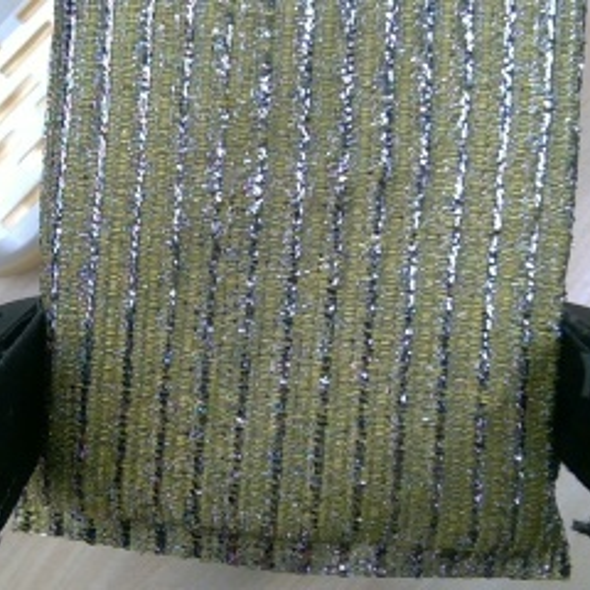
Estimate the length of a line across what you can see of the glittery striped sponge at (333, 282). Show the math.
Physical span: about 7.6 cm
Endpoints: (45, 274), (561, 290)
Span in the image = sqrt((561 - 45)^2 + (290 - 274)^2) = 516 px
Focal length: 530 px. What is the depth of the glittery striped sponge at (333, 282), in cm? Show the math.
Depth = focal length * physical span / span in the image = 530 * 7.6 / 516 = 7.8 cm
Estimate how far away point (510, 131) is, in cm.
7.6
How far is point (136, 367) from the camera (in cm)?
8.0
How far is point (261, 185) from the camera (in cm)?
7.8
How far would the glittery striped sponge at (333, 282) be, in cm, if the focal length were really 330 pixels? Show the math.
Depth = focal length * physical span / span in the image = 330 * 7.6 / 516 = 4.9 cm
